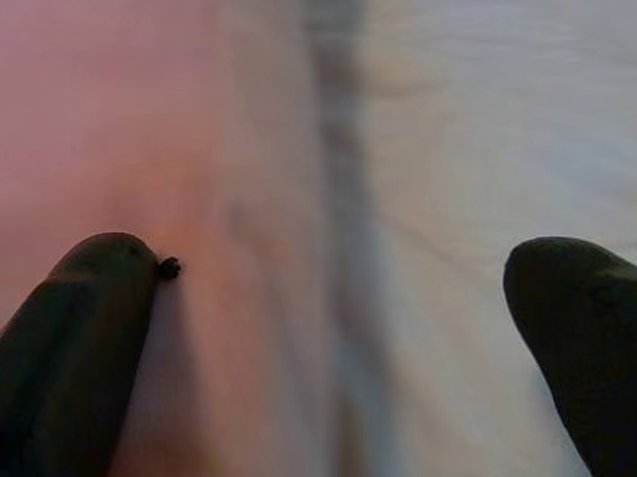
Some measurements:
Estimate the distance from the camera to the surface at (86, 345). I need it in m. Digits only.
0.068
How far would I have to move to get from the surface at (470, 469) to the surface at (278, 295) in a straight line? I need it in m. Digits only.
0.089
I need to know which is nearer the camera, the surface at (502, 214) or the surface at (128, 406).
surface at (128, 406)
